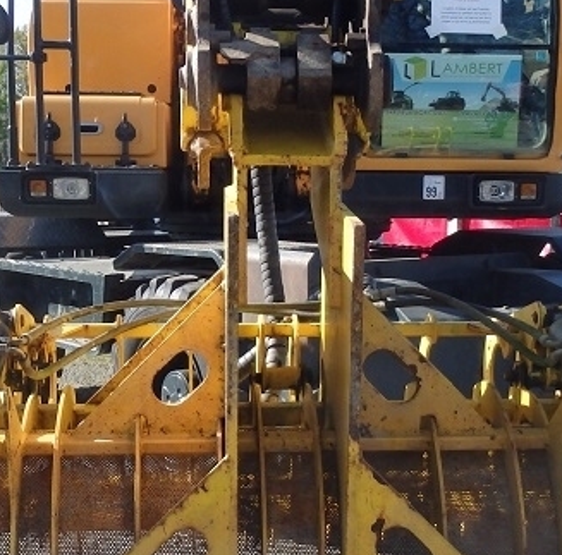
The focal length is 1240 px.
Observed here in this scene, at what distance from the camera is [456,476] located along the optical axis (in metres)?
3.24

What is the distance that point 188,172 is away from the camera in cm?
699

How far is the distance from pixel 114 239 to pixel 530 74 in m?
2.98

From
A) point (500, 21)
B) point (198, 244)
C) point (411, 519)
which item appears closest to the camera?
point (411, 519)

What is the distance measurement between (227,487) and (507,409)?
1.00 meters

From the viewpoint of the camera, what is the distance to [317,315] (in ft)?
12.0

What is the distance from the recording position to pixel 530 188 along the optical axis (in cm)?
565

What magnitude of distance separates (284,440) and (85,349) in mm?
606

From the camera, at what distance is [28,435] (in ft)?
10.6

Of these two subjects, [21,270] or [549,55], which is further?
[21,270]

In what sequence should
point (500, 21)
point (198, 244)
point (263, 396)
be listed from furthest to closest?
point (198, 244), point (500, 21), point (263, 396)

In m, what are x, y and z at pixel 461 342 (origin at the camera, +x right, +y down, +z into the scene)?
(0.71, 0.26, 4.88)

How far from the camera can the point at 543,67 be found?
18.2 feet

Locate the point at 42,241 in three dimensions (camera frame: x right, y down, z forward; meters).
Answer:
(-1.44, -0.21, 7.51)

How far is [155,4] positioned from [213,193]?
120 centimetres

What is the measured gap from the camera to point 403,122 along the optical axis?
17.8 ft

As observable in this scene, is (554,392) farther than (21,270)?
No

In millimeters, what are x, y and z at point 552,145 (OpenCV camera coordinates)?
(1202, -579, 5608)

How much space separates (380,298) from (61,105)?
11.8 feet

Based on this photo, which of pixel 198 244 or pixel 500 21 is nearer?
pixel 500 21

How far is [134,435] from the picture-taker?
3.20 m

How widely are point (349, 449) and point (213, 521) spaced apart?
363mm

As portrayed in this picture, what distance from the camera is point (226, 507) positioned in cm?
288
